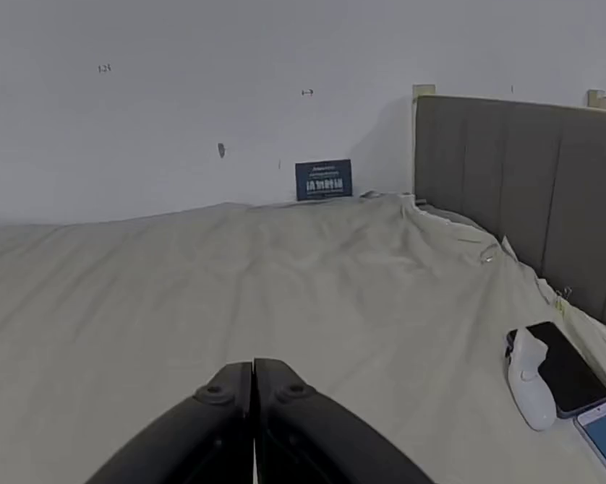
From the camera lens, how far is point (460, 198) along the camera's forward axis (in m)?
0.91

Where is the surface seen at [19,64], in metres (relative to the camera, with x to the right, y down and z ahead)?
(-0.878, -0.531, 0.983)

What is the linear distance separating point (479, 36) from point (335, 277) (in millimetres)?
1004

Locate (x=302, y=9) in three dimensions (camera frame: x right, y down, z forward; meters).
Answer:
(0.010, -0.678, 1.073)

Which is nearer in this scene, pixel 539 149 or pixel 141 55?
pixel 539 149

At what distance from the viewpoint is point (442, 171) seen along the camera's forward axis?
99.4 centimetres

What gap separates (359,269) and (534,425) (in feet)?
1.41

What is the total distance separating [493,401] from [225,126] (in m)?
1.01

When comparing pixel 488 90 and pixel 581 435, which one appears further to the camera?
pixel 488 90

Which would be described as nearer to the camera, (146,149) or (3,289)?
(3,289)

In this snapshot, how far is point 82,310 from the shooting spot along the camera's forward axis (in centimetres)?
63.4

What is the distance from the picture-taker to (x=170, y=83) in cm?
109.2

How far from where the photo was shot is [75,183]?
114.4 cm

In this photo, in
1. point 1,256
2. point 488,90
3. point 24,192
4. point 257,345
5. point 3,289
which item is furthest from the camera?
point 488,90

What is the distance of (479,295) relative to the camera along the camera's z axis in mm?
605

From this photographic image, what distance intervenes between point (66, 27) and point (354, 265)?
1.07 m

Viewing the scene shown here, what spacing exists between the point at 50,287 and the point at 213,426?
78.3 cm

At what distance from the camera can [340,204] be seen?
115.7 centimetres

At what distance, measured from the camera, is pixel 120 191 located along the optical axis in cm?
117.7

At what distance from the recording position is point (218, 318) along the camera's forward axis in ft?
2.06

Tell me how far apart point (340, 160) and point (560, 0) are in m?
1.06

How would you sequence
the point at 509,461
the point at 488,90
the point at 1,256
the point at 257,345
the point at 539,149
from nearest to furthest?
1. the point at 509,461
2. the point at 257,345
3. the point at 539,149
4. the point at 1,256
5. the point at 488,90

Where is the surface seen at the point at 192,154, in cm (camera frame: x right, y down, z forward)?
(-32.9, -26.0, 117.5)
